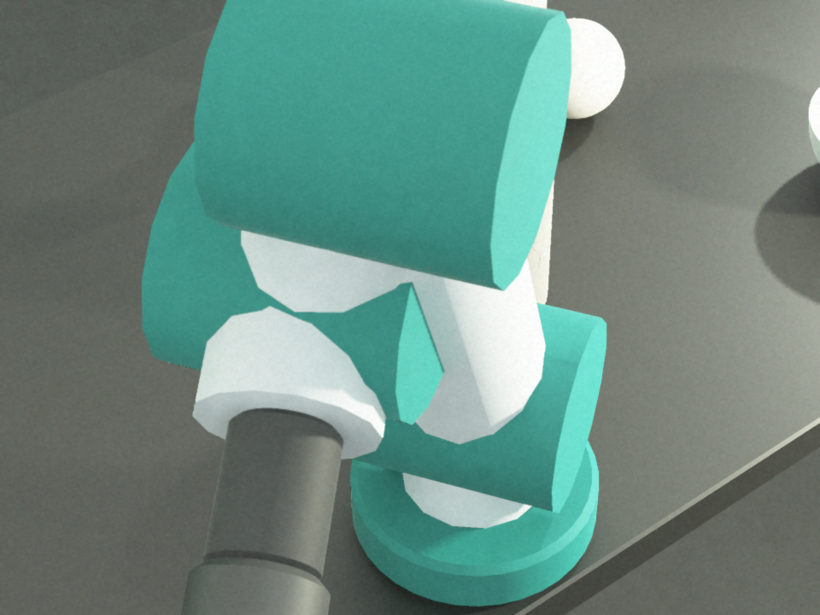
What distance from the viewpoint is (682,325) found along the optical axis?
1.134m

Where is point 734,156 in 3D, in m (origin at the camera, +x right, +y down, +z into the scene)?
(0.222, -0.103, 1.247)

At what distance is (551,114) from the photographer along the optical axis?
0.691 meters

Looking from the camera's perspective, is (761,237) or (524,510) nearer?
(524,510)

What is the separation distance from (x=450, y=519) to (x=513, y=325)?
0.195m

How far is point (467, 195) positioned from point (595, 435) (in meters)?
0.462

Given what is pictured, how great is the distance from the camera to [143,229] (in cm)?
120.3

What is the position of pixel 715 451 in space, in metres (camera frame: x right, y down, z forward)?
(0.178, 0.084, 1.062)

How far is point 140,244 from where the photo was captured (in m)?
1.192

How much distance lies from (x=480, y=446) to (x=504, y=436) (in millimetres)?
15

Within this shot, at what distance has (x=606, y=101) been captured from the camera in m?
1.249

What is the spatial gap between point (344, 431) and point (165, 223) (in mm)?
114

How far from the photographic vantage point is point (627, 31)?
1.348m

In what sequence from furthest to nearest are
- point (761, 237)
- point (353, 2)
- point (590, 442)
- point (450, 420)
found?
point (761, 237) > point (590, 442) > point (450, 420) > point (353, 2)

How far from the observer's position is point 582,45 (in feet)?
4.034

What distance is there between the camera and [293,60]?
25.41 inches

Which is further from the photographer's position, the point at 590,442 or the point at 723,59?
the point at 723,59

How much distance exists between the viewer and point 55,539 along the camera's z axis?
102.3cm

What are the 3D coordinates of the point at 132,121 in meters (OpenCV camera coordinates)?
(-0.195, -0.131, 1.282)

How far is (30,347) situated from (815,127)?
52.2cm

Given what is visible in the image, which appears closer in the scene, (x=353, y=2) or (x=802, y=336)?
(x=353, y=2)

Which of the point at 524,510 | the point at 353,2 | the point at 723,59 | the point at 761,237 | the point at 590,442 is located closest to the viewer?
the point at 353,2

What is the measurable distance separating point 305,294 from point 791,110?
0.647 m
